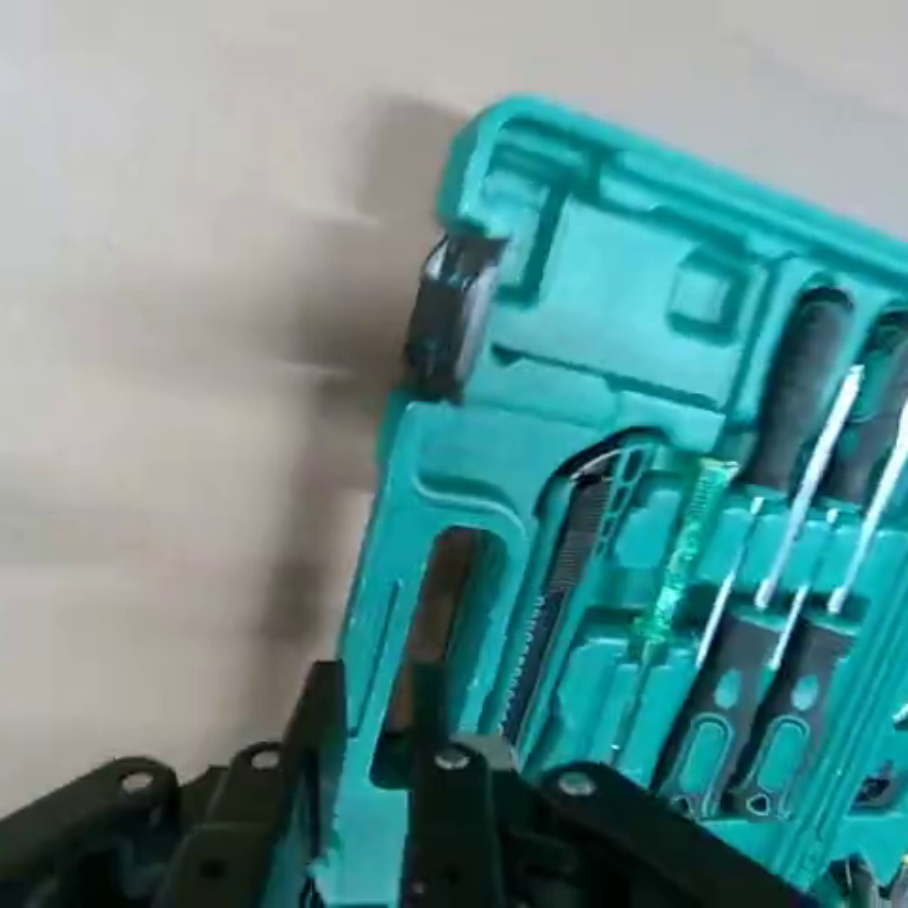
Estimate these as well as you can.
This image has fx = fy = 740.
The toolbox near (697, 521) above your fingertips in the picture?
yep
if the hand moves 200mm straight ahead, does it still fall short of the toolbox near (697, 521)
nope
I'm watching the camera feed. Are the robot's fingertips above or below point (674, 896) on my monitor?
above
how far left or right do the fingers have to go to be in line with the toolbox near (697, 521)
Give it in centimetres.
11.0cm to the right
